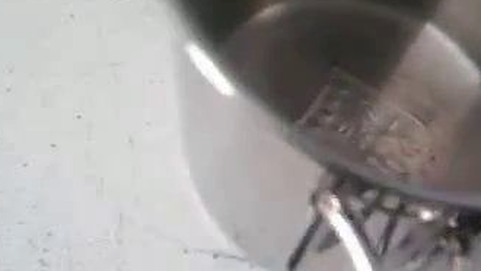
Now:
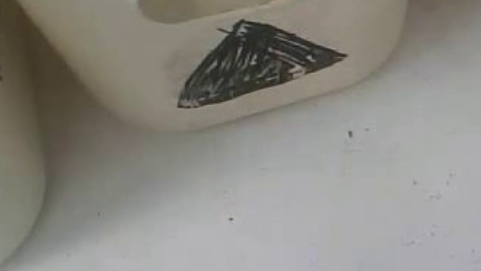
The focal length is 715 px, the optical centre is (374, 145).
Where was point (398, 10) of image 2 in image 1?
out of view
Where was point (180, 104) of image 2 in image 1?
out of view
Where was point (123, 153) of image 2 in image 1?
out of view
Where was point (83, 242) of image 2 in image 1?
out of view
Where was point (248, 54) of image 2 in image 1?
out of view
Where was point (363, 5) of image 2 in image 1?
out of view
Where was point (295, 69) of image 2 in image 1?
out of view
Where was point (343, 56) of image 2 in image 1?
out of view
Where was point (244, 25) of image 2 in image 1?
out of view
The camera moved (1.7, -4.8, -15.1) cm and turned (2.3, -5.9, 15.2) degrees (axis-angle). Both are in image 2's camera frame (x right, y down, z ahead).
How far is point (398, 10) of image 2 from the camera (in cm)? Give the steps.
Same point in image 1: out of view, so can't triangulate
Depth ~ 31.4 cm
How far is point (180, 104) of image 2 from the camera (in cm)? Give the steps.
Same point in image 1: out of view, so can't triangulate
Depth ~ 30.6 cm
